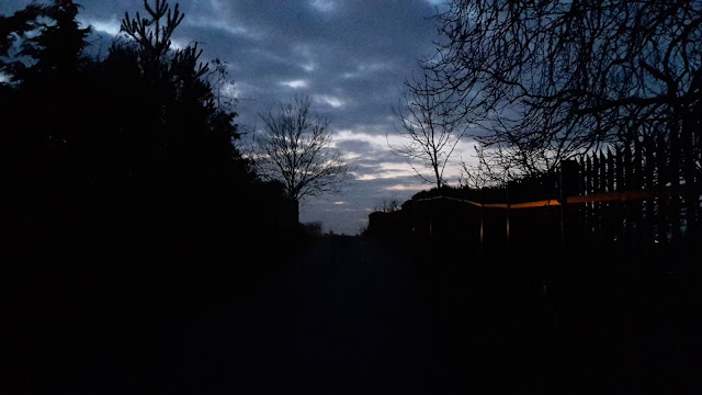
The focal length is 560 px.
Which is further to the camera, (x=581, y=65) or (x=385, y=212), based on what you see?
(x=385, y=212)

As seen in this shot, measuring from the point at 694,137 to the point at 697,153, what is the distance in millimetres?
141

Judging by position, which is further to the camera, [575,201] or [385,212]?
[385,212]

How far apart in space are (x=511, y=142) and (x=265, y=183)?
12.2 m

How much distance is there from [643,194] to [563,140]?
6.87 ft

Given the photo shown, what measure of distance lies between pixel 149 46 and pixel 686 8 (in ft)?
47.6

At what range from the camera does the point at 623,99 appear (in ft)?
20.1

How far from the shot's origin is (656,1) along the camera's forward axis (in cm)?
513

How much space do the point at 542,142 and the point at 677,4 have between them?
76.9 inches

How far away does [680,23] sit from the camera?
216 inches

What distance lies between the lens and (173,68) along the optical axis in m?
15.2

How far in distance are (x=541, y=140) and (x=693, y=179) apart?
5.59 ft

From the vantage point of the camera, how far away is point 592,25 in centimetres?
566

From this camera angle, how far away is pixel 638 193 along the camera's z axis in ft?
14.4

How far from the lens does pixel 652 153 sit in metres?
5.19

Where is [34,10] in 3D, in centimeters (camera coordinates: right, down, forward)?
(-1242, -734, 2192)

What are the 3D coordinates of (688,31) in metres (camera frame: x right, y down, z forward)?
(3.32, -1.64, 5.50)

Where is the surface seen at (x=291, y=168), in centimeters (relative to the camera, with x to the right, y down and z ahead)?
(-396, -192, 3697)

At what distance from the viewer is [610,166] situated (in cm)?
585

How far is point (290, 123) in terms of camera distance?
121ft
